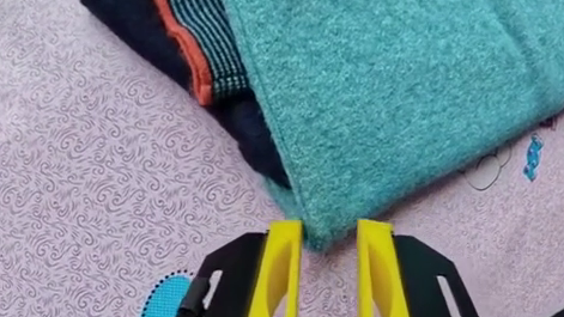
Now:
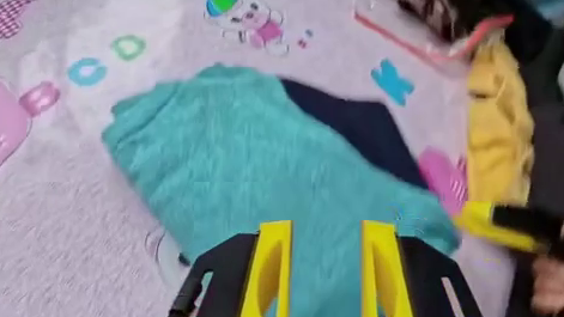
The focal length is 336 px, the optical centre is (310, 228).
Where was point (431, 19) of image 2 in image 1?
out of view
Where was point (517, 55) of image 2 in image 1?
out of view
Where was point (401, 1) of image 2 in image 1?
out of view
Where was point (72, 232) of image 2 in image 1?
out of view
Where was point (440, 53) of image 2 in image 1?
out of view
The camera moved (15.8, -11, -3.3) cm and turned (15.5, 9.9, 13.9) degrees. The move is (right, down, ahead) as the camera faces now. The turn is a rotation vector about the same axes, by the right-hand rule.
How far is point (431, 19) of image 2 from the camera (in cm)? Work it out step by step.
Same point in image 1: out of view, so can't triangulate
Depth by eye ≈ 66.9 cm
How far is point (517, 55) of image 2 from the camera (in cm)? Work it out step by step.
Same point in image 1: out of view, so can't triangulate
Depth by eye ≈ 80.6 cm
